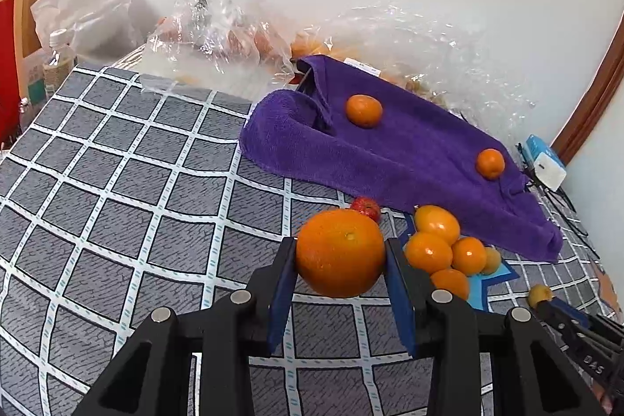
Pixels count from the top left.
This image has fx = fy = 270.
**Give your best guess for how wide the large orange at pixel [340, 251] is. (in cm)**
3.6 cm

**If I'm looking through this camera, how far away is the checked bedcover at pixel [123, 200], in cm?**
13.0 cm from the camera.

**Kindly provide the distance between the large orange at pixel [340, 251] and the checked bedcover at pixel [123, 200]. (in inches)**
Approximately 5.5 in.

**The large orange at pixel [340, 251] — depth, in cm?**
The camera is 10.1 cm from the large orange at pixel [340, 251].

